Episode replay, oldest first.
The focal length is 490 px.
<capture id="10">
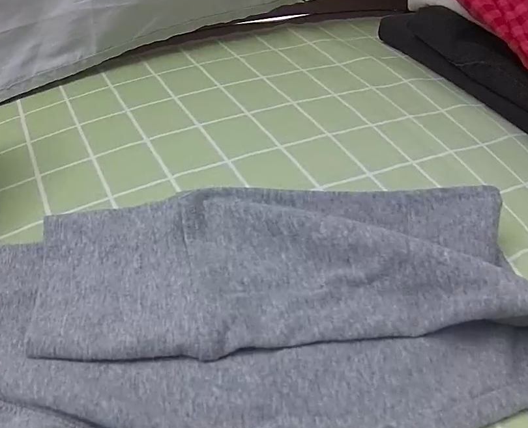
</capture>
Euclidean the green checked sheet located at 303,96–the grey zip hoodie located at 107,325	25 cm
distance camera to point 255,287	20 cm
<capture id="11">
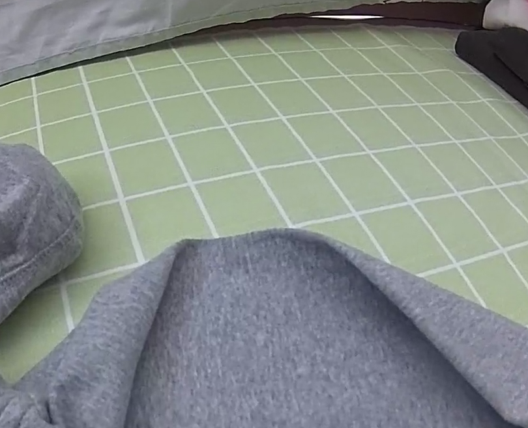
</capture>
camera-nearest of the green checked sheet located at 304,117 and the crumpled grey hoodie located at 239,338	The crumpled grey hoodie
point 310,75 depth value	37 cm
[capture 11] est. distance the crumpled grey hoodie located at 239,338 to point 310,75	24 cm
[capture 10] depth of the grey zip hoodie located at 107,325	18 cm
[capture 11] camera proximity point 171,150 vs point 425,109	Point 171,150
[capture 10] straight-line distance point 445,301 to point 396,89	24 cm
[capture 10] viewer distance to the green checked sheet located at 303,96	37 cm
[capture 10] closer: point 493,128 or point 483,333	Point 483,333
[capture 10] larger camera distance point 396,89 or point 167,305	Point 396,89
